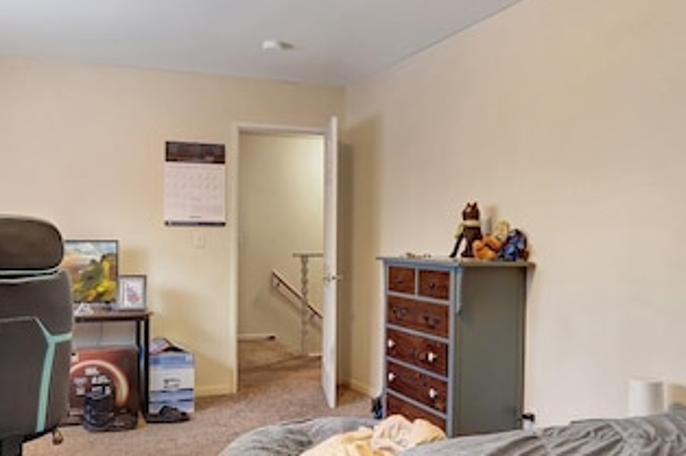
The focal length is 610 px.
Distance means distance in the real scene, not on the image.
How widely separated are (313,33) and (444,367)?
215cm

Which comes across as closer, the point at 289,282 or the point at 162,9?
the point at 162,9

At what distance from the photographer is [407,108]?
14.4 ft

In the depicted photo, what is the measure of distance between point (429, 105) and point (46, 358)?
9.32 ft

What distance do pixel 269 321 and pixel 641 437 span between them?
531cm

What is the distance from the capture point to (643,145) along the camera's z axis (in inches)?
106

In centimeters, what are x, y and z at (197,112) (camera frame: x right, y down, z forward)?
(-114, -89, 471)

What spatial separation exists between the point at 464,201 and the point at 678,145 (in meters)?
1.39

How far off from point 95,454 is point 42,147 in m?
2.20

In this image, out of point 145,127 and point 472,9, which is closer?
point 472,9

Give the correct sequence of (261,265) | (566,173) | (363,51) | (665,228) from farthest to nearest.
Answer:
(261,265)
(363,51)
(566,173)
(665,228)

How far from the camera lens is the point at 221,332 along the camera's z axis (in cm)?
477

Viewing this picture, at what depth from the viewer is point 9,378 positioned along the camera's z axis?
7.30ft

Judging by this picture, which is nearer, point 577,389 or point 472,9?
point 577,389

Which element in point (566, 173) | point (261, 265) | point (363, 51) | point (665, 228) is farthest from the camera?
point (261, 265)

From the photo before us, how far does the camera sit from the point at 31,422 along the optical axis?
229 centimetres

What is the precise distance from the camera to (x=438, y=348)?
3.24 m

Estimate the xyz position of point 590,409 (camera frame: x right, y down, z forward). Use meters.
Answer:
(1.13, 0.83, 2.87)

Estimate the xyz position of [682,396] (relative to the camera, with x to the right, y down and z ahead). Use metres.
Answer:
(1.32, 0.66, 2.48)

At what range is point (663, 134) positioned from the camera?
2.61 m

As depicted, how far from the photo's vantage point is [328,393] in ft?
14.8

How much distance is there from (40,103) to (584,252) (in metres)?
3.68

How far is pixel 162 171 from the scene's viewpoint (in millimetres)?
4594
